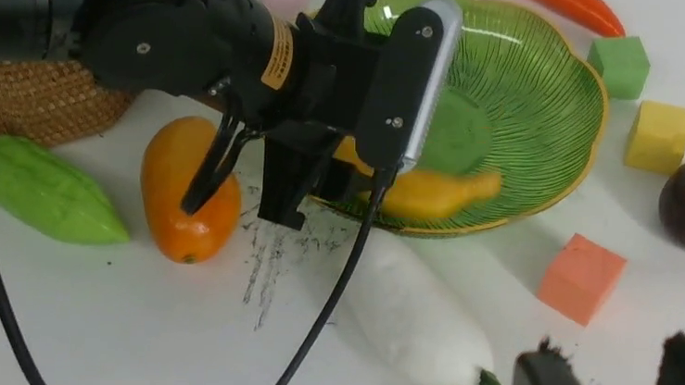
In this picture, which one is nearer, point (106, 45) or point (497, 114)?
point (106, 45)

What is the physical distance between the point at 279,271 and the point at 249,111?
16.5 cm

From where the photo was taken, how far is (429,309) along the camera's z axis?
19.08 inches

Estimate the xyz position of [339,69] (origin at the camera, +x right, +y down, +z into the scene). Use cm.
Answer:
(-0.2, -6.2, 42.7)

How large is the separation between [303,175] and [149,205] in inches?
5.42

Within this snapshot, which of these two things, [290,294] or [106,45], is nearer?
[106,45]

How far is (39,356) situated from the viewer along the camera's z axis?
520 mm

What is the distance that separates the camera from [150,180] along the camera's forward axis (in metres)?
0.55

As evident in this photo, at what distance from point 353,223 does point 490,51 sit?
18.9 cm

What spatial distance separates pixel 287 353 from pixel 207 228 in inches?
3.78

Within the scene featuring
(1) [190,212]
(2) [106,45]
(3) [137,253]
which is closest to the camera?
(2) [106,45]

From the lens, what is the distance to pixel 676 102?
2.168ft

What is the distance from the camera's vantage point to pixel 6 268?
562 mm

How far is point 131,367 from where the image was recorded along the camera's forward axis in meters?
0.52

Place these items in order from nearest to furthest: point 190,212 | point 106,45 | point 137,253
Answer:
point 106,45
point 190,212
point 137,253

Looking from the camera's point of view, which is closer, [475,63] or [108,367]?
[108,367]

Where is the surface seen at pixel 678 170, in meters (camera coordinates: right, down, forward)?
(0.218, -0.014, 0.569)

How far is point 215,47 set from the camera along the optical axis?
1.278 ft

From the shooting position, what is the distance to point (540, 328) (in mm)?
538

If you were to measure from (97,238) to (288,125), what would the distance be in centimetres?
19.2

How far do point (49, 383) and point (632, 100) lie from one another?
471 millimetres

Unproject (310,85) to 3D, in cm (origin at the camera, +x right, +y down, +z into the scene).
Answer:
(-1.7, -5.5, 42.8)

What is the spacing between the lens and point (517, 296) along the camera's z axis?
21.75 inches
